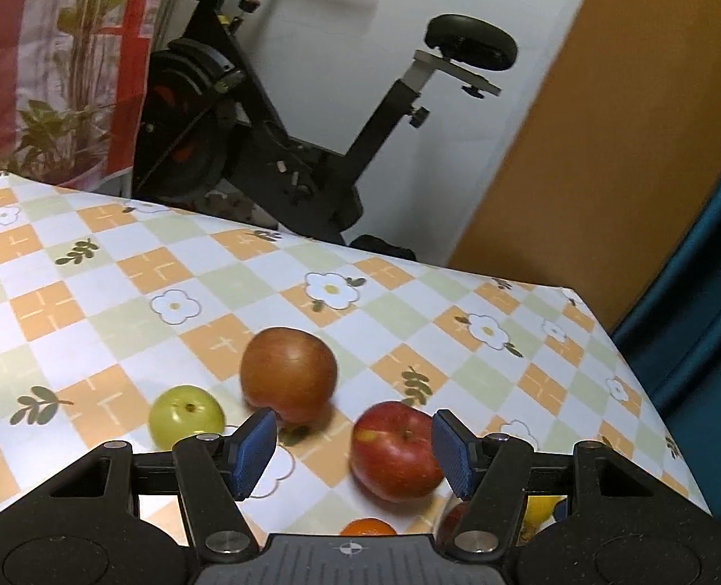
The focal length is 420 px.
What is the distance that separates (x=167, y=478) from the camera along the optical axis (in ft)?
0.280

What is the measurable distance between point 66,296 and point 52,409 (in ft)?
0.357

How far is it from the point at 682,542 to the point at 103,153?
1.141m

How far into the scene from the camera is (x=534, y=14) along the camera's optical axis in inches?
34.38

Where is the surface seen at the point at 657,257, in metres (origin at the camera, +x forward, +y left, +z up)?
(0.544, -0.466, 0.062)

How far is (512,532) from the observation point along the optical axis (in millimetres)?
59

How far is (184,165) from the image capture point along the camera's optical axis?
42.29 inches

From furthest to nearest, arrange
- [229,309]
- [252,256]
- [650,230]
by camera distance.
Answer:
1. [650,230]
2. [252,256]
3. [229,309]

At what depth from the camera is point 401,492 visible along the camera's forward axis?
0.224 metres

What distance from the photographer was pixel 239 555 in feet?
0.171

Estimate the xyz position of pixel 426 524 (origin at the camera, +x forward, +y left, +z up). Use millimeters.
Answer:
(249, -45, -153)

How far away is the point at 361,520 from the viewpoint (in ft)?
0.706

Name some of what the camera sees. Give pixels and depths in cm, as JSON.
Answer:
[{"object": "table", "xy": [105, 297], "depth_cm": 30.0}]

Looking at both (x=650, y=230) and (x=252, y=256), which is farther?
(x=650, y=230)

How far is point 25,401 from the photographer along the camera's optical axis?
0.207m

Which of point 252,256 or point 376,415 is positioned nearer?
point 376,415

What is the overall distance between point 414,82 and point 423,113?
0.235 feet

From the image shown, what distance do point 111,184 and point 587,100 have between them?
1.086 meters
